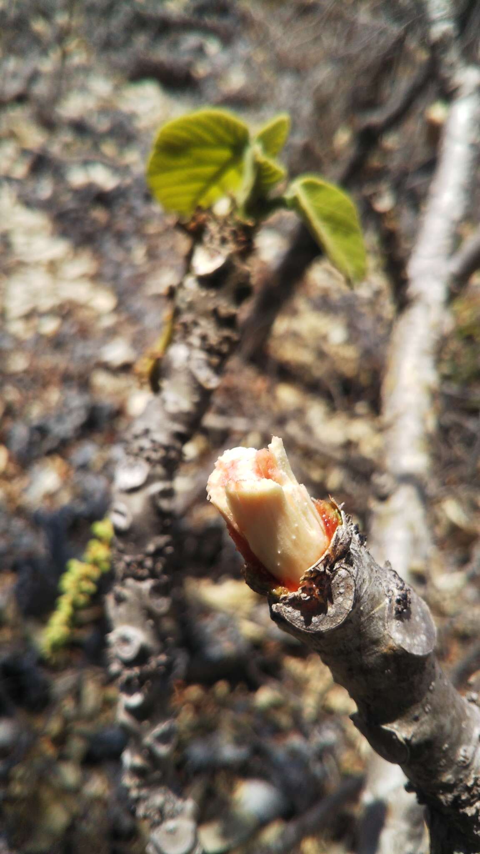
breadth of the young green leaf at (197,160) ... 2.5 cm
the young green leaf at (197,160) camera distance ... 18.4 cm
